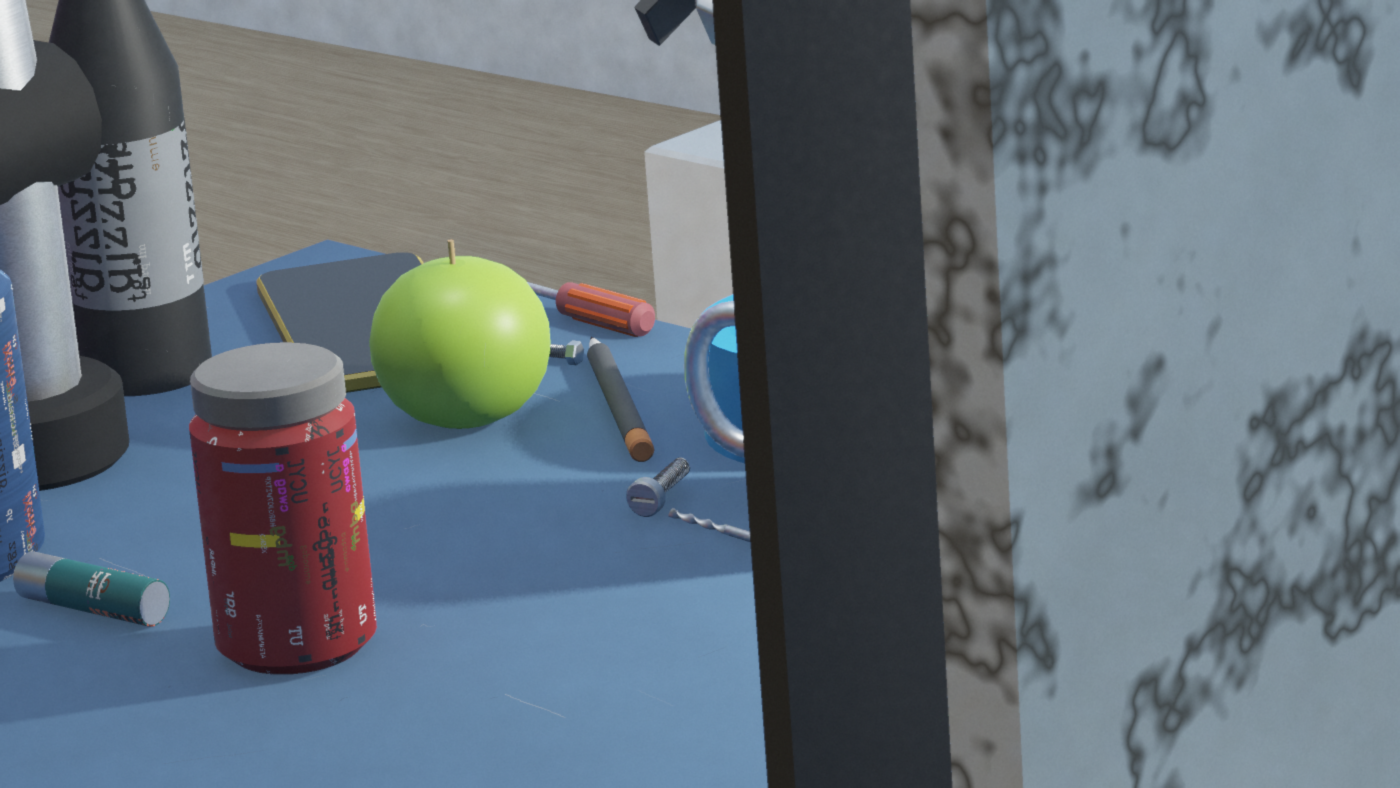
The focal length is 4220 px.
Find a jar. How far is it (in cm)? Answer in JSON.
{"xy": [281, 508], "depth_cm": 152.3}
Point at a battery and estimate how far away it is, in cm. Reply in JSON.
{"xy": [91, 588], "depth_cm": 160.7}
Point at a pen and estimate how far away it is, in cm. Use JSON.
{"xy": [620, 401], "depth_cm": 176.9}
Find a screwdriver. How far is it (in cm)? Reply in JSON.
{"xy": [601, 308], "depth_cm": 187.9}
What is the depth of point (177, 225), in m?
1.833
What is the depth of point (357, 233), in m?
4.521
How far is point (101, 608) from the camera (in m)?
1.606
